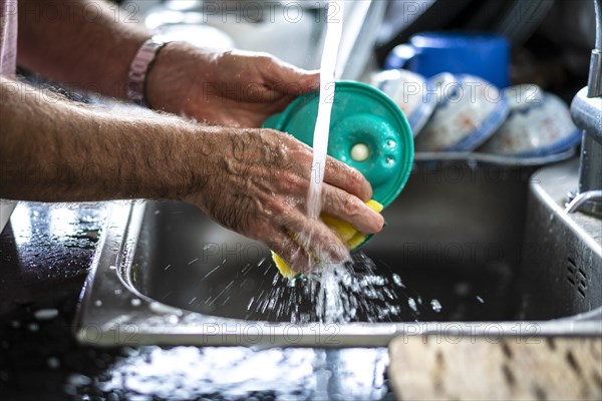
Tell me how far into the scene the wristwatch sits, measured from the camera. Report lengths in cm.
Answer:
115.5 cm
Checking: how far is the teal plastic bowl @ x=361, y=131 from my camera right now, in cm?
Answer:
101.5 cm
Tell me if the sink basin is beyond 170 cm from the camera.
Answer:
No
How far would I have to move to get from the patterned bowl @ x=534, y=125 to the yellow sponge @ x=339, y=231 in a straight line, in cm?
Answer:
36.0 cm
